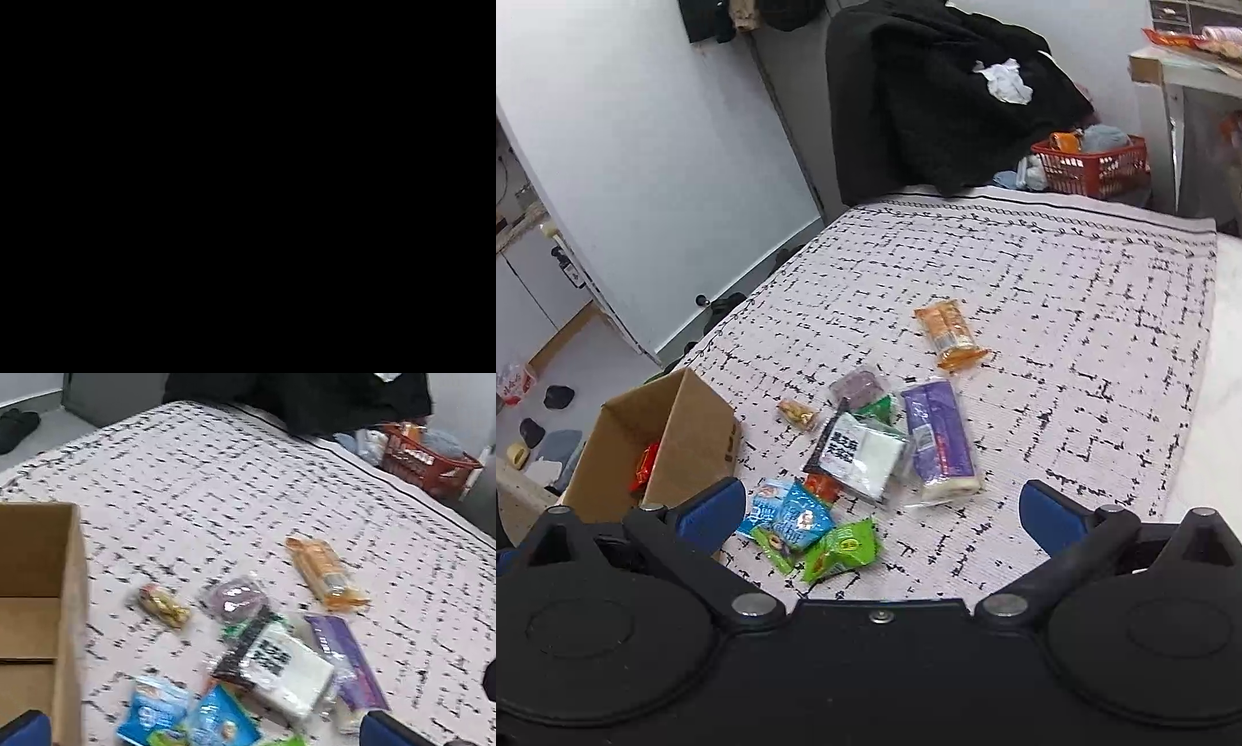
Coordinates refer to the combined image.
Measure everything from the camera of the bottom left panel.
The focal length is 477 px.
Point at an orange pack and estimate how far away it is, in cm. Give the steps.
Location: (327, 574)
Edge pixels: (307, 585), (340, 562)
Apparent size = √((340 - 307)² + (585 - 562)²) = 40 px
Physical size ≈ 4.1 cm
Depth = focal length × physical size / apparent size = 477 × 4.1 / 40 = 48.9 cm
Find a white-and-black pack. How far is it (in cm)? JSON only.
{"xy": [286, 664], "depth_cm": 34.1}
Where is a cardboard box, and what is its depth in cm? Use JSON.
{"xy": [33, 558], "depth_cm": 35.2}
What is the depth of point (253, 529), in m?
0.52
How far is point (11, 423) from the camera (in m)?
1.40
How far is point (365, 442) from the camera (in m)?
0.75
